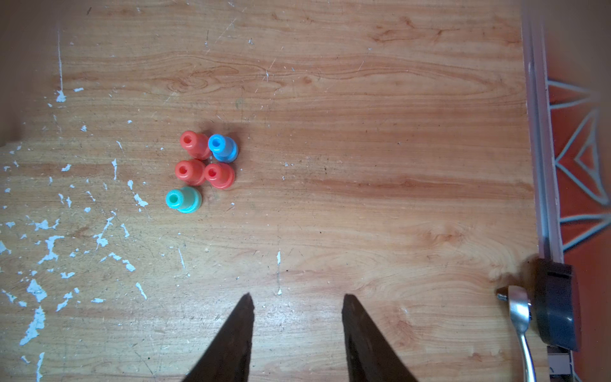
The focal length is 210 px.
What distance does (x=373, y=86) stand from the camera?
25.3cm

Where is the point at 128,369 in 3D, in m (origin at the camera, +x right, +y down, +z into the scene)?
(-0.177, 0.176, 0.221)

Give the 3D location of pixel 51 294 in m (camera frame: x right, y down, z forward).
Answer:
(-0.261, 0.106, 0.225)

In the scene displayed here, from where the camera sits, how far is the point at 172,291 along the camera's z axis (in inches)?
9.00

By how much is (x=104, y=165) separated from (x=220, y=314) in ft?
0.653

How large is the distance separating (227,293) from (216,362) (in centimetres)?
18.6

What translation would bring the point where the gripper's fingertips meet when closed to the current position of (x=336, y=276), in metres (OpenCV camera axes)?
(0.040, 0.041, 0.139)

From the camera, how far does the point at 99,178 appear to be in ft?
0.774

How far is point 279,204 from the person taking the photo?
23.9cm

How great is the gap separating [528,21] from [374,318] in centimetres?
38.4

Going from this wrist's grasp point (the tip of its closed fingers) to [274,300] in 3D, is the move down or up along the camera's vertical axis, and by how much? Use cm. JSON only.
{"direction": "down", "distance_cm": 6.3}

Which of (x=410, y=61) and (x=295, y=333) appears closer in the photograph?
(x=295, y=333)

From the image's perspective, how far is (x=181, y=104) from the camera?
24.5cm

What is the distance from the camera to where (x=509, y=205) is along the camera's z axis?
246 mm

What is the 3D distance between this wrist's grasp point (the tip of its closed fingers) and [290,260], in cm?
14.2

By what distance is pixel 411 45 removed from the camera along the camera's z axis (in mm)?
258

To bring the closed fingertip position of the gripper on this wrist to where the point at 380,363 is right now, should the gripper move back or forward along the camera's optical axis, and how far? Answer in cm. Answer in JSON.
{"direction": "back", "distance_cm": 3.5}

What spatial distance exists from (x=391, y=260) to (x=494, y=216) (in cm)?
12.9

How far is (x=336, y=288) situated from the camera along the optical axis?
0.233 m

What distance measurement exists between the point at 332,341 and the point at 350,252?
0.293 ft

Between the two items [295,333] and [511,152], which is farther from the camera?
[511,152]

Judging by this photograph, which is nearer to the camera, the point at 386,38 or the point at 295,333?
the point at 295,333

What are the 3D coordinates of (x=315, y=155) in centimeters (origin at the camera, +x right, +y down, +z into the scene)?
(1.8, -3.3, 24.4)

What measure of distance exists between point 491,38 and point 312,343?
0.395m

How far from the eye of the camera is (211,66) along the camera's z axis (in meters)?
0.249
